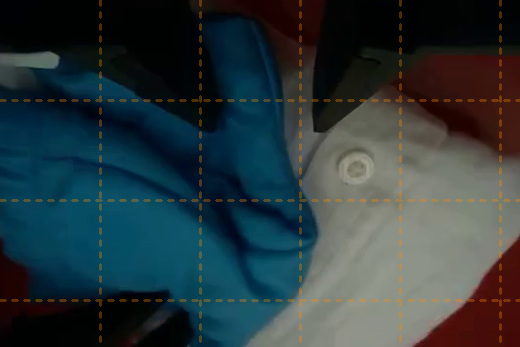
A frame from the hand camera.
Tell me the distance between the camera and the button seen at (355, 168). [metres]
0.117 m
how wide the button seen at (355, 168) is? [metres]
0.013 m
